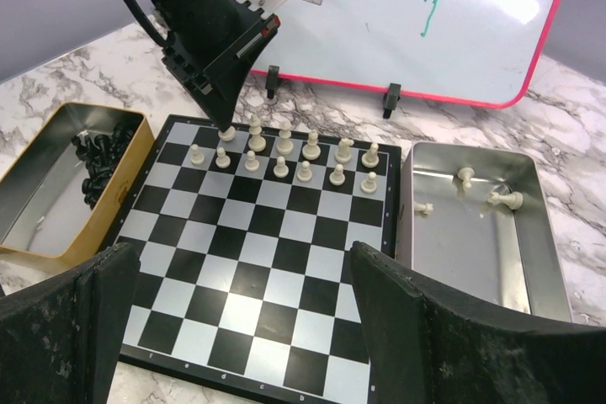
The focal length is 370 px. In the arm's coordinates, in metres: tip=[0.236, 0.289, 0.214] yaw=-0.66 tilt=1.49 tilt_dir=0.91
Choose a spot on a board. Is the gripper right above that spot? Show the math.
Board: at (243, 326)
Spot straight below the gripper: (260, 357)
Gap right in the picture: about -0.014 m
Gap up in the picture: about 0.026 m
Picture right, in the arm's axes = (cos(yaw), sin(yaw)) = (cos(-0.66), sin(-0.66)) = (0.790, -0.613)
Picture up, in the arm's axes = (-sin(yaw), cos(yaw)) = (0.613, 0.790)
Move = gap right * picture right + gap up * picture up = -0.014 * (0.790, -0.613) + 0.026 * (0.613, 0.790) = (0.005, 0.029) m
Target = tip + move = (0.236, 0.289) + (0.005, 0.029) = (0.241, 0.318) m
Distance to move = sqrt(0.005^2 + 0.029^2) = 0.029 m
Lined up (within 0.02 m)? 0.029 >= 0.02, so no
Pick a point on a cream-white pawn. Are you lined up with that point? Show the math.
Cream-white pawn: at (224, 159)
Spot straight below the gripper: (260, 357)
Gap right in the picture: about -0.037 m
Gap up in the picture: about 0.206 m
Picture right, in the arm's axes = (cos(yaw), sin(yaw)) = (cos(-0.66), sin(-0.66)) = (0.790, -0.613)
Picture up, in the arm's axes = (-sin(yaw), cos(yaw)) = (0.613, 0.790)
Move = gap right * picture right + gap up * picture up = -0.037 * (0.790, -0.613) + 0.206 * (0.613, 0.790) = (0.097, 0.185) m
Target = tip + move = (0.236, 0.289) + (0.097, 0.185) = (0.333, 0.474) m
Distance to move = sqrt(0.097^2 + 0.185^2) = 0.209 m
Lined up (within 0.02 m)? 0.209 >= 0.02, so no
